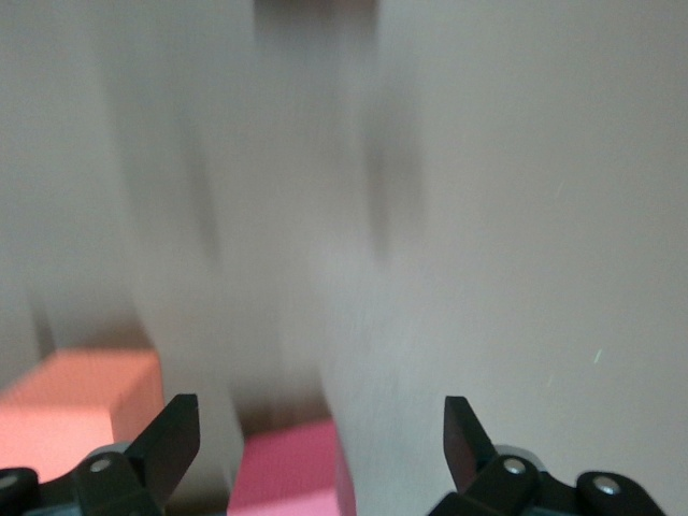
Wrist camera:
Query: How much left-right adjustment before the fingers are lined up with the pink block at [292, 472]?
Result: 2.0 cm left
Query: How far is the pink block at [292, 472] from me, looking through this camera?
Result: Approx. 22.9 cm
Query: How big a vertical shift, in the gripper's frame, aims the gripper at the pink block at [292, 472]?
Result: 5.9 cm down
